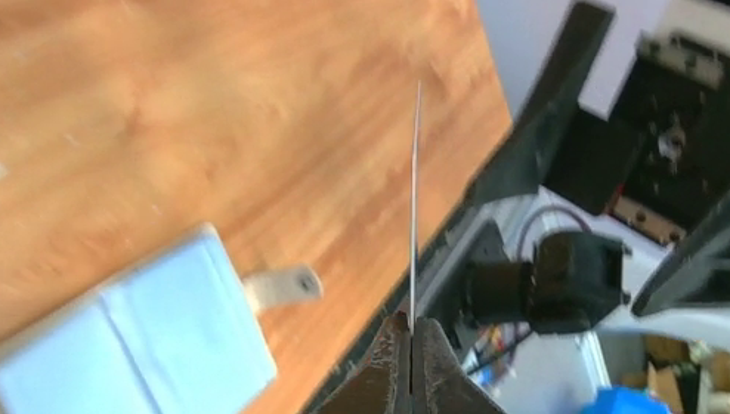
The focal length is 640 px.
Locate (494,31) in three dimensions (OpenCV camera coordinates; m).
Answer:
(0.158, -0.212, 0.782)

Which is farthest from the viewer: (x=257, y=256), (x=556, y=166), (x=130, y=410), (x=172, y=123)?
(x=257, y=256)

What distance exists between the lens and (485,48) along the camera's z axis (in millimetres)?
751

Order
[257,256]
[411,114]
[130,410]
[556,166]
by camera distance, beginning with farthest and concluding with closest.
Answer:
[411,114], [257,256], [556,166], [130,410]

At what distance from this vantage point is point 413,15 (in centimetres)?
61.2

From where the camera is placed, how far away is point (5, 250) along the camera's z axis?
0.926ft

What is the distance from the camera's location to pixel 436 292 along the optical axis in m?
0.575

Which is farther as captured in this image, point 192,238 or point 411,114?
point 411,114

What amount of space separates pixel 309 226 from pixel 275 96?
0.295ft

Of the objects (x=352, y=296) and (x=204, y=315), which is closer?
(x=204, y=315)

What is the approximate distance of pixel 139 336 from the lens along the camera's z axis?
31.8 cm

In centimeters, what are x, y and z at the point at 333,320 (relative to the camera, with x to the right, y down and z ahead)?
(-2.2, 8.1, 45.3)

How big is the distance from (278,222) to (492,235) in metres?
0.325

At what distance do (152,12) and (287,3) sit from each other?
0.395 feet

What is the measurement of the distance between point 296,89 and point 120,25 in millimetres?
136

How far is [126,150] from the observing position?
0.338 metres

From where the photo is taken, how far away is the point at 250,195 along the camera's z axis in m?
0.405

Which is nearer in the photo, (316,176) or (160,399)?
(160,399)

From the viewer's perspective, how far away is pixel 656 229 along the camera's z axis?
0.315m

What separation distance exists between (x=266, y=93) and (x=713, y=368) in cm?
528.8

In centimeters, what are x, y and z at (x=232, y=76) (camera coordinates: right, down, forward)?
(-8.0, -8.0, 40.8)

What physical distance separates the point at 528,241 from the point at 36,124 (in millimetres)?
590

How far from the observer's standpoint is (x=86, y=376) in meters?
0.293
